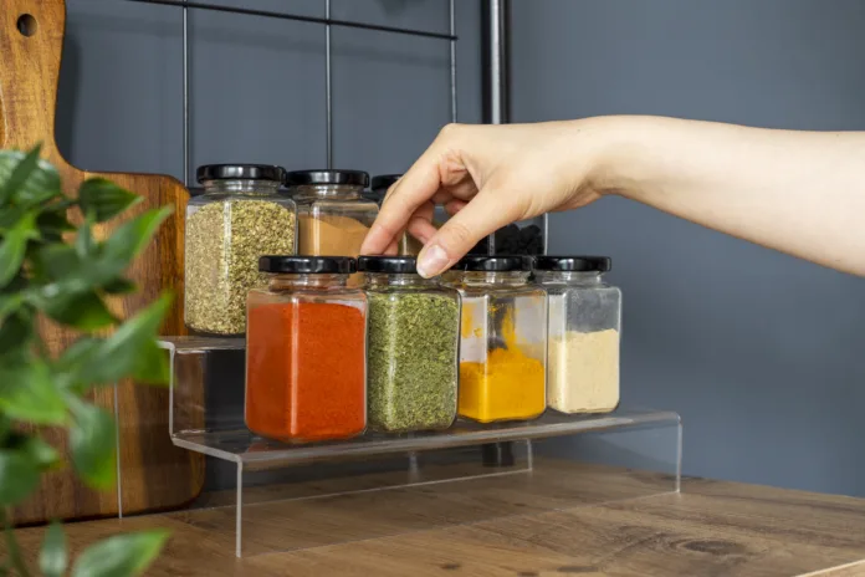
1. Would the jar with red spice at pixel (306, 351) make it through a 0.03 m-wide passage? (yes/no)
no
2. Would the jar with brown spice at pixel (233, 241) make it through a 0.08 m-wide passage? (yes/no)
yes
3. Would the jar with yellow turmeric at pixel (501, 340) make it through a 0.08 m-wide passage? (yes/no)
yes
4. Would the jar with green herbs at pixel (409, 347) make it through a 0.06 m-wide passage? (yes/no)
yes
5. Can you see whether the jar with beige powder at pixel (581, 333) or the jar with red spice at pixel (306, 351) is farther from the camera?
the jar with beige powder
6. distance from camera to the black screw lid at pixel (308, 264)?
0.730 m
